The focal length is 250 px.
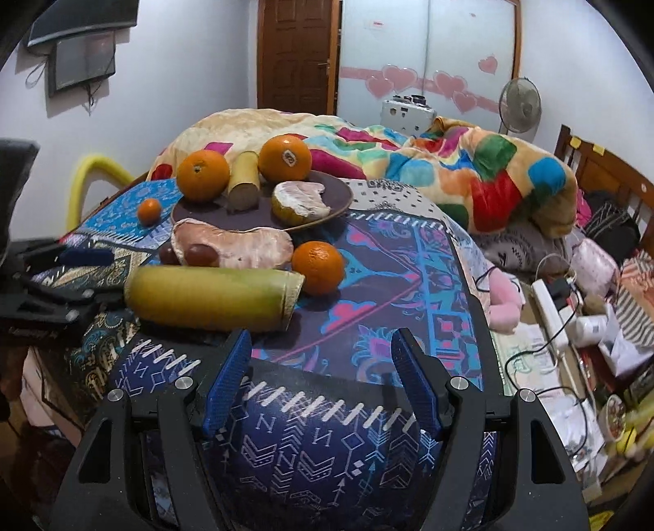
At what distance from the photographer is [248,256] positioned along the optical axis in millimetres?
161

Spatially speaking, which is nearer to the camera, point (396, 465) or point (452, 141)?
point (396, 465)

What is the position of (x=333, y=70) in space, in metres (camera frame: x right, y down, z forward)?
(0.109, -1.557, 1.513)

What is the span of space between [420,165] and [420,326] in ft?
1.700

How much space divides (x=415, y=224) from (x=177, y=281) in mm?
227

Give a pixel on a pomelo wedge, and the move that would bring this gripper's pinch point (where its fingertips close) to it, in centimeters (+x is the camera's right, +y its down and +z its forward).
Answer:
[301, 202], offset (-1.7, -9.5, 8.4)

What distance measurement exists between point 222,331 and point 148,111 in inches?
67.45

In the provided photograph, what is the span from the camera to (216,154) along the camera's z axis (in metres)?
0.246

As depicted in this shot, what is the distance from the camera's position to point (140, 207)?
23.9 centimetres

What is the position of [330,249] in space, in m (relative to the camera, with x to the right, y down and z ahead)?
(0.007, -0.014, 0.161)

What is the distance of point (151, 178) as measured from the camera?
633mm

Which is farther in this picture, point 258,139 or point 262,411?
point 258,139

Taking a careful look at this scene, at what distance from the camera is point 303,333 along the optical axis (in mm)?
148

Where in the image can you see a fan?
(521, 104)

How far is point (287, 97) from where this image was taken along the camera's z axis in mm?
2210

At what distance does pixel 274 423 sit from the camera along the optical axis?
10.3cm

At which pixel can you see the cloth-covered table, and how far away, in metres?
(327,441), 0.098 metres

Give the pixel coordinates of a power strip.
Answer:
(552, 311)

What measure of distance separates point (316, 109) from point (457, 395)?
2775 millimetres

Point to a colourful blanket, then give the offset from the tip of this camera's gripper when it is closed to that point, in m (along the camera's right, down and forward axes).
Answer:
(470,176), offset (0.361, -0.264, 0.369)

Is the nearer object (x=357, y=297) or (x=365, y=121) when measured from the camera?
(x=357, y=297)

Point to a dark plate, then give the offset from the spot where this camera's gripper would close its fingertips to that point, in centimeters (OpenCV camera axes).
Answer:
(348, 200), offset (2.6, -10.5, 11.0)

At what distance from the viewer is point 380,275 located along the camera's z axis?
0.190 meters
